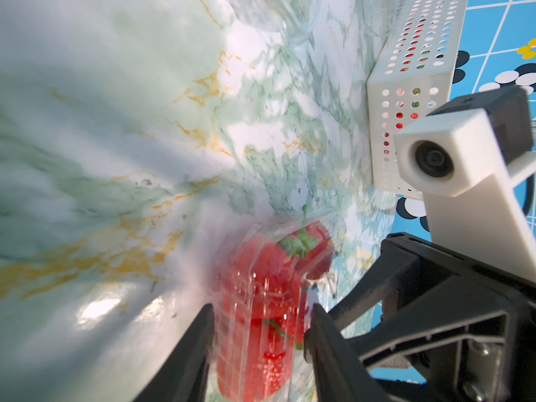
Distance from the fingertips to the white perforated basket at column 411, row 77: 26.9 cm.
